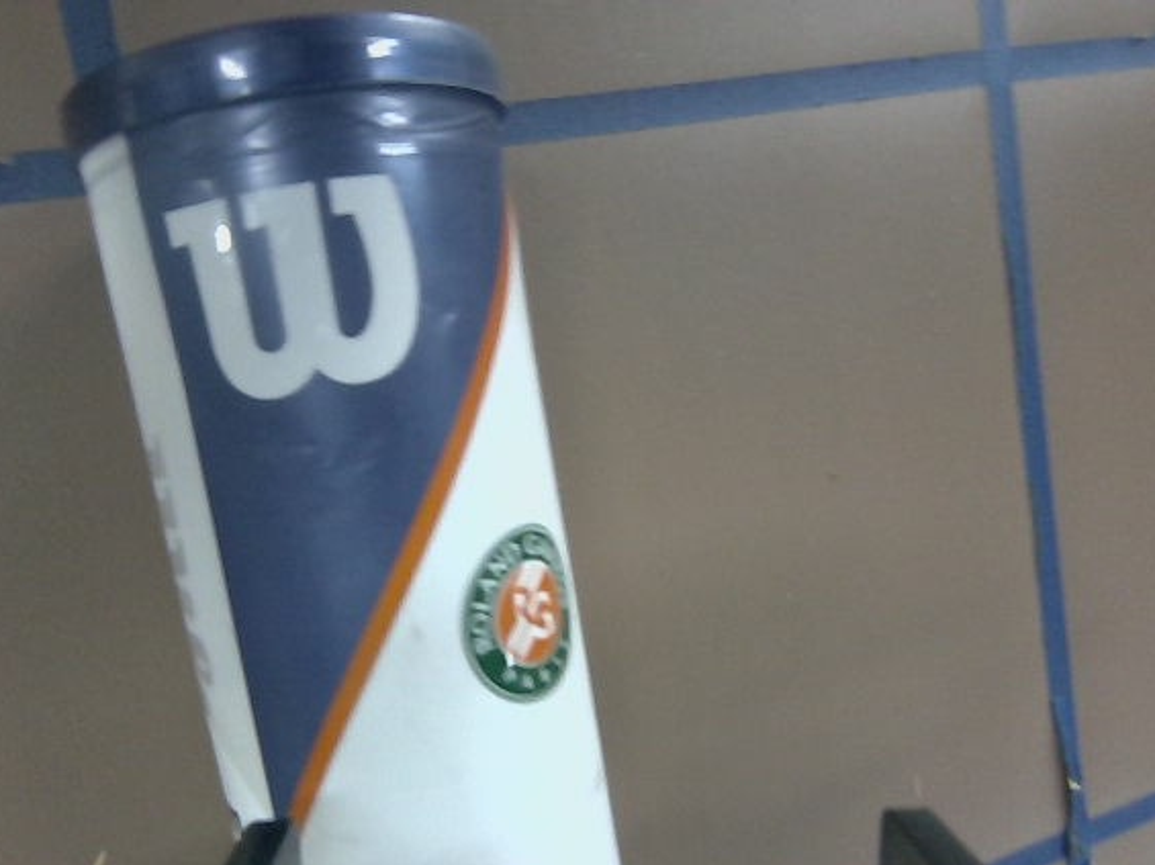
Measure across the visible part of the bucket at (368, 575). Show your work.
Real size ≈ 7.0 cm
Edge pixels: (163, 534), (557, 488)
Size in pixels = sqrt((557 - 163)^2 + (534 - 488)^2) = 397 px
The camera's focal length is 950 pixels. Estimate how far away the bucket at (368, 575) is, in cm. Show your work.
Distance from the camera = focal length * real size / size in pixels = 950 * 7.0 / 397 = 16.8 cm
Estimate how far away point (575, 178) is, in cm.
24.3
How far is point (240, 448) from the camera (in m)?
0.152
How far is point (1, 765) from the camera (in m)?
0.211
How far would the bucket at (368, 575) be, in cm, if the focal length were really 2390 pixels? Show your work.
Distance from the camera = focal length * real size / size in pixels = 2390 * 7.0 / 397 = 42.1 cm
